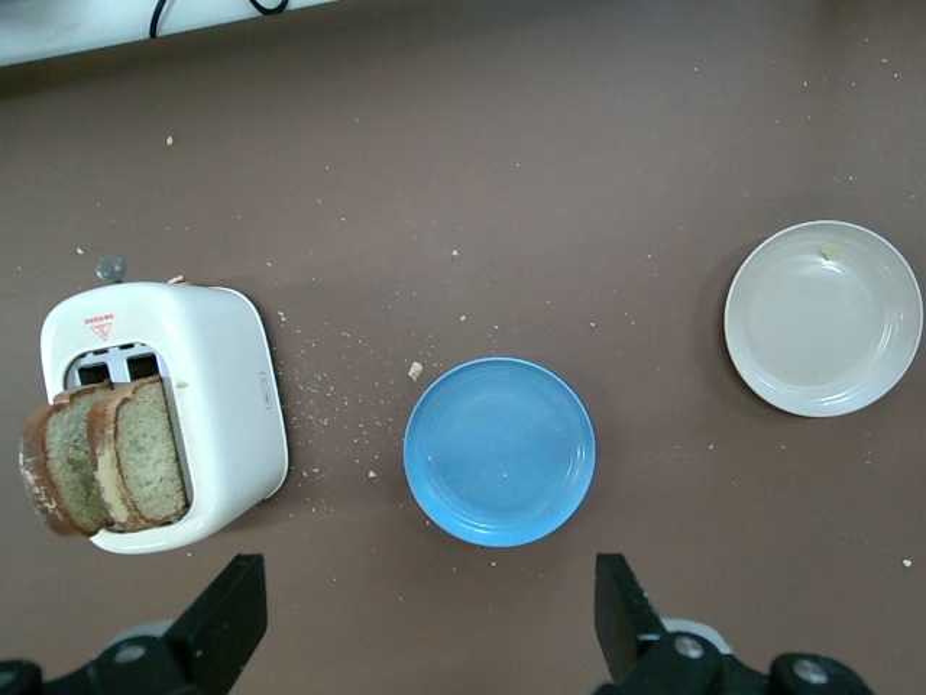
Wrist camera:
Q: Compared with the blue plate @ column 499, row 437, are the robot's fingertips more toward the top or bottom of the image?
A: bottom
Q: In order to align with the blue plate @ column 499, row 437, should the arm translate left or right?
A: right
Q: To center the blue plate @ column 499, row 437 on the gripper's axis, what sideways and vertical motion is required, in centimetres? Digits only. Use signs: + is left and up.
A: -4.3, -6.4
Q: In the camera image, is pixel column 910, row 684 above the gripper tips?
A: no
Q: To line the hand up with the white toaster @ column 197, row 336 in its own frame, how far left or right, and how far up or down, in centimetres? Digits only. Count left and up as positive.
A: +21.3, +5.0
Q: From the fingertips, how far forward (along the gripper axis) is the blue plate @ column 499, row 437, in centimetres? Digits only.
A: 42.5
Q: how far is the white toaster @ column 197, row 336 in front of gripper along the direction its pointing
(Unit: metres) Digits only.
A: 0.300
